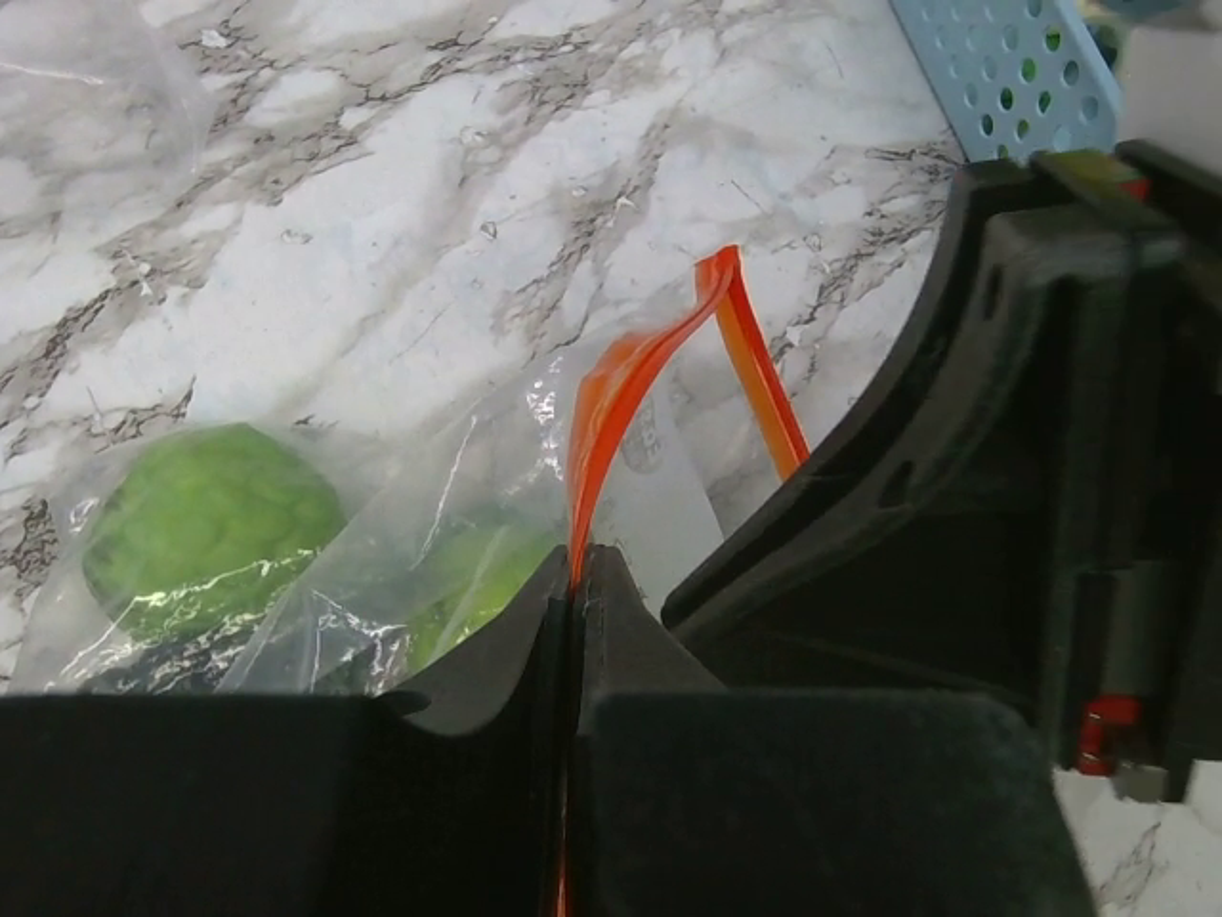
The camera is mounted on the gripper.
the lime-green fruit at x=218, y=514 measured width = 6.7 cm
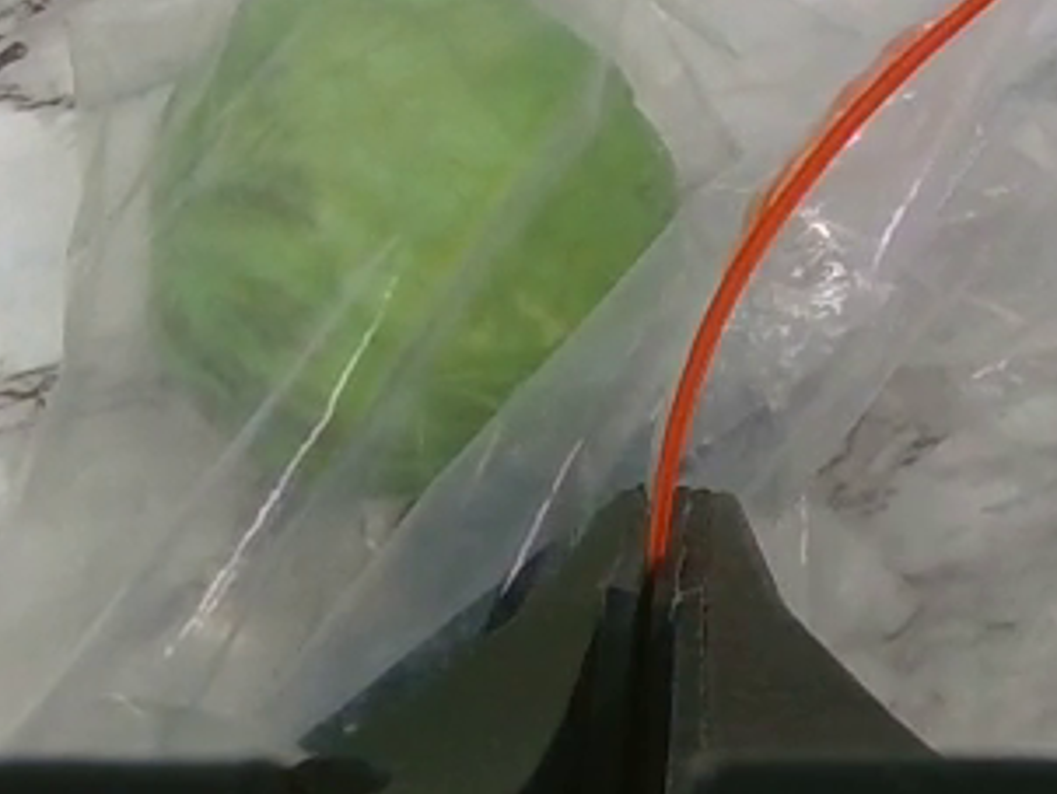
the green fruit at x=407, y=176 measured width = 7.9 cm
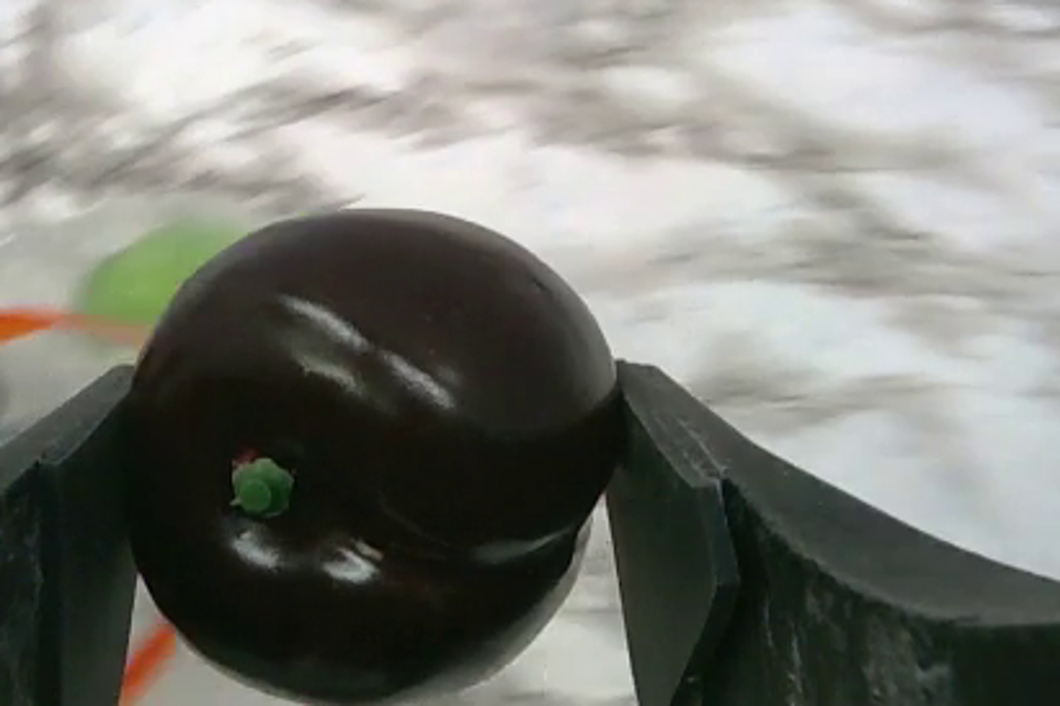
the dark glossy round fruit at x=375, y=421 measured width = 6.0 cm
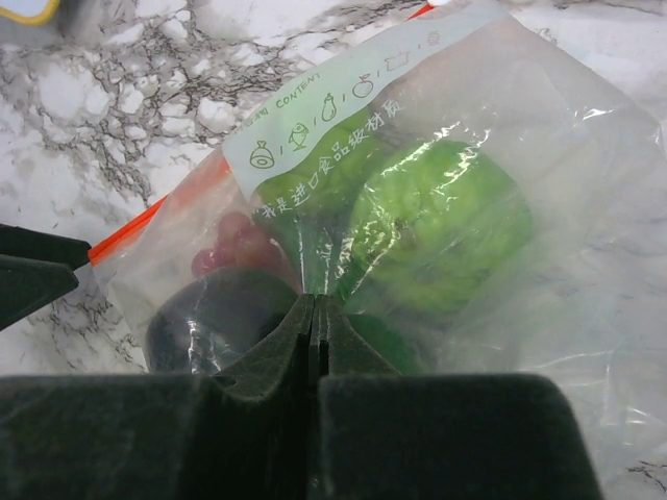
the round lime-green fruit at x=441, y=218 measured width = 6.9 cm
